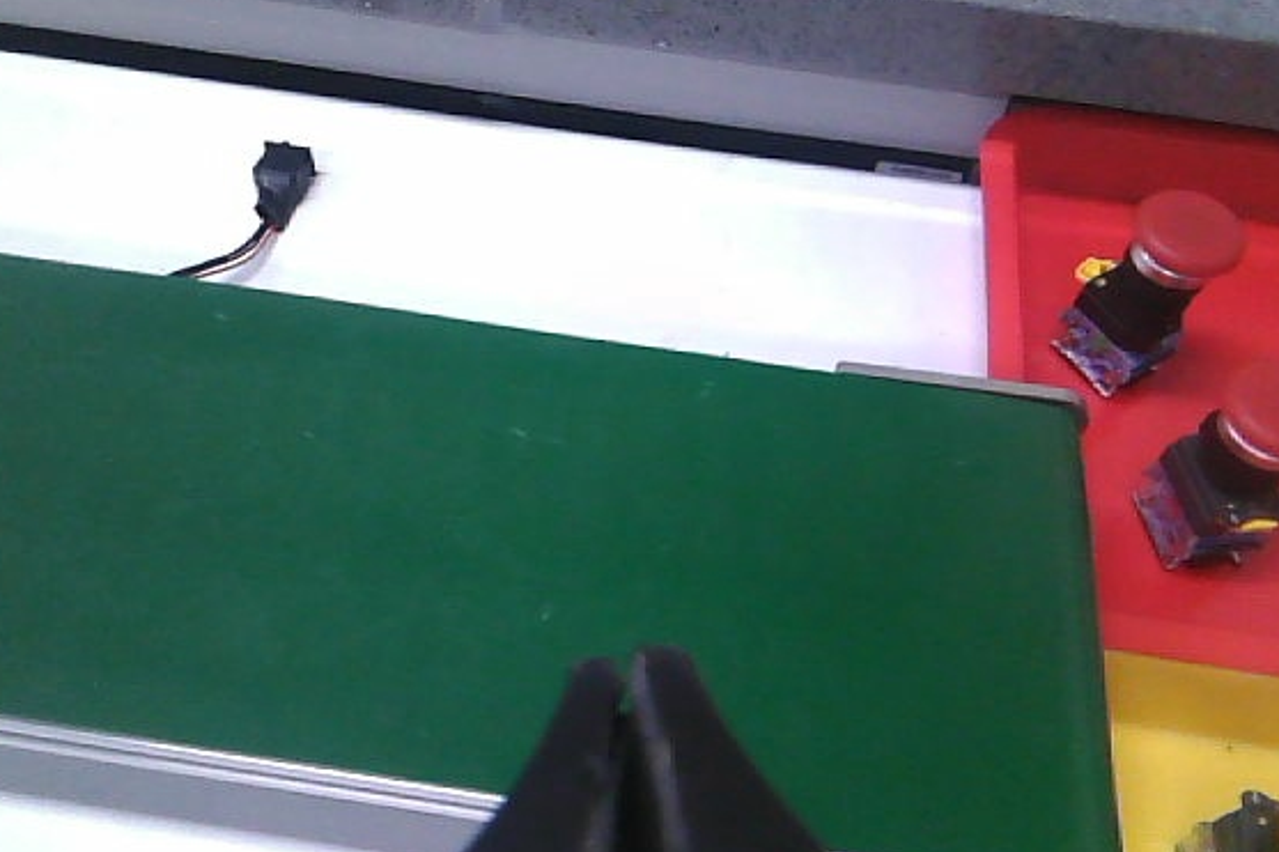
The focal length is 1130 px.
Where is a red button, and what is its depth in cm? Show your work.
Position in the image: (1190, 233)
Edge pixels: (1135, 235), (1243, 235)
Span in the image = 1243 - 1135 = 108 px
Real span: about 3.6 cm
Distance = focal length * real span / span in the image = 1130 * 3.6 / 108 = 37.7 cm
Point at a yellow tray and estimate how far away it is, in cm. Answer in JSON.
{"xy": [1202, 736], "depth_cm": 36.3}
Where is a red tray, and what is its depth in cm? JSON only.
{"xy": [1068, 173], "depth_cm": 49.3}
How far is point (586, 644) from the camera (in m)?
0.303
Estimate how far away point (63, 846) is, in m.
0.336
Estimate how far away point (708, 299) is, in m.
0.466
